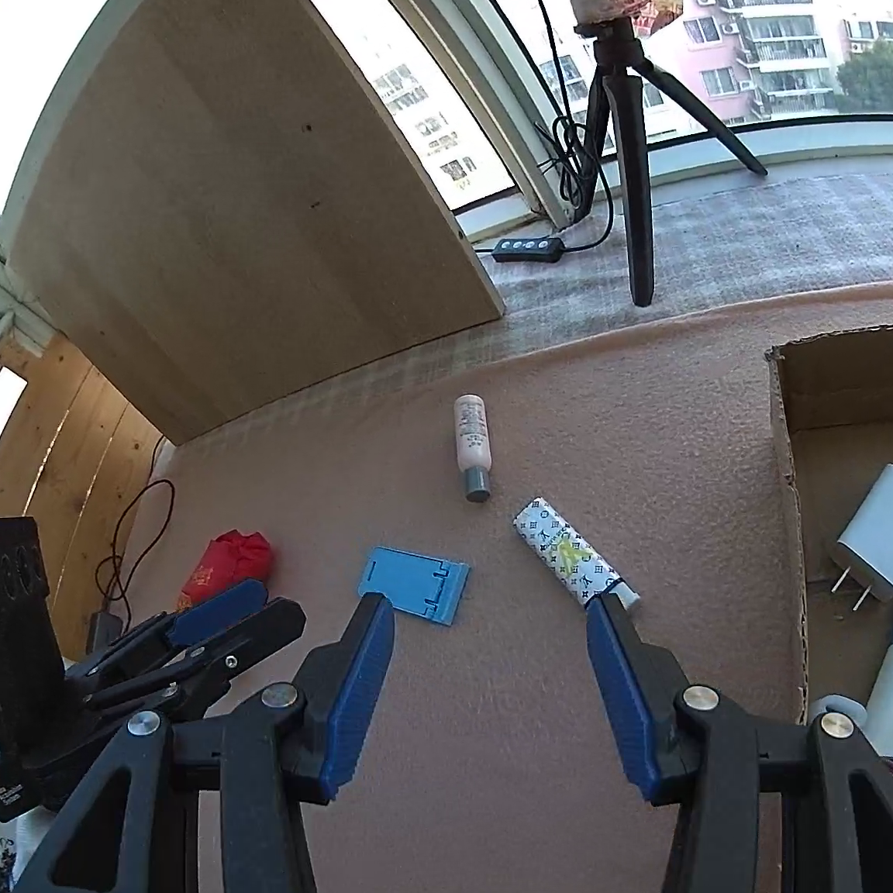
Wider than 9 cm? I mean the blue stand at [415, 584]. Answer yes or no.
no
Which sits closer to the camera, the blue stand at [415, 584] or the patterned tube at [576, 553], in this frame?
the patterned tube
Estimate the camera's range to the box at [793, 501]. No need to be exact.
14 cm
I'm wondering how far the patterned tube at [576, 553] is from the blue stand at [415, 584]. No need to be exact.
10 cm
